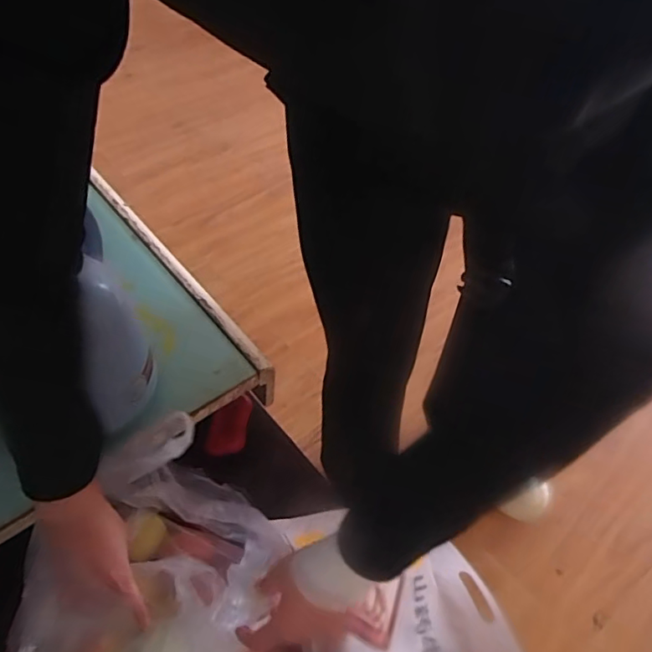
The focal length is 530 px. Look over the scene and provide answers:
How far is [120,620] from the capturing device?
1.645ft

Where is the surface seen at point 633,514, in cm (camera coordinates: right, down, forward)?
(70.0, 42.9, 116.3)

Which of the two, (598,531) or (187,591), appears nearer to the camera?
(187,591)

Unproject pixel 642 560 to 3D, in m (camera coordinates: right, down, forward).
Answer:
(0.685, 0.507, 1.097)

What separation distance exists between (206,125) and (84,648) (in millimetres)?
1627

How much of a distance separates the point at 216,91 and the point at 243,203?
434 mm

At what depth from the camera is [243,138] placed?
1.820m

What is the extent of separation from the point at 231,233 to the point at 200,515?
3.762ft

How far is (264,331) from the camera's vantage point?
1419 millimetres

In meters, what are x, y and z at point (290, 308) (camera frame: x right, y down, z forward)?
(-0.097, -0.045, 1.446)

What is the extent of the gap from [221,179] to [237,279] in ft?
1.309

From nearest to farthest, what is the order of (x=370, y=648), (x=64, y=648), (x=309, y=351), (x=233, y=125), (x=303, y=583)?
1. (x=303, y=583)
2. (x=64, y=648)
3. (x=370, y=648)
4. (x=309, y=351)
5. (x=233, y=125)

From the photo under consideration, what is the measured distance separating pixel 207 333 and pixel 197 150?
3.624 feet

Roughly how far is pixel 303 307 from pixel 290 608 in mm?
1052

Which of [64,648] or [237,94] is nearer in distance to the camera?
[64,648]

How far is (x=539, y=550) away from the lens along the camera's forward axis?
1132mm

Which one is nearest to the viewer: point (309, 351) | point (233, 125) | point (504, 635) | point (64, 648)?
point (64, 648)

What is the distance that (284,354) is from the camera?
136.7 centimetres

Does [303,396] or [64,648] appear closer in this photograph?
[64,648]

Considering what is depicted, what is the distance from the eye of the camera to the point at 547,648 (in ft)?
3.281

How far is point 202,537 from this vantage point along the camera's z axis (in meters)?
0.644

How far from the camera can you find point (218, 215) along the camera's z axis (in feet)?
5.405

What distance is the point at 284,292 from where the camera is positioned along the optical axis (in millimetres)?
1476
